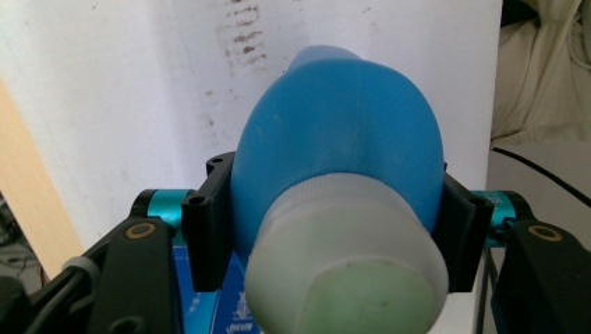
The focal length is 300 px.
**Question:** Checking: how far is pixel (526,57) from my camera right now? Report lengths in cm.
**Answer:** 40.6cm

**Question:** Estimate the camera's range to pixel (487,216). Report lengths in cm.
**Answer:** 7.8cm

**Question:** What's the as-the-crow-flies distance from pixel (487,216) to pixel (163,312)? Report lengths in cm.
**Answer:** 7.8cm

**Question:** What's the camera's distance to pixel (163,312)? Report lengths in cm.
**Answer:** 5.0cm

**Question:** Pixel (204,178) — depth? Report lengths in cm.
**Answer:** 34.8cm

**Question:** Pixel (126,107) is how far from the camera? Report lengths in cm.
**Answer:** 32.0cm

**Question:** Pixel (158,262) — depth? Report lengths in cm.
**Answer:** 6.1cm

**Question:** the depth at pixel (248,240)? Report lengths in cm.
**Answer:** 8.6cm

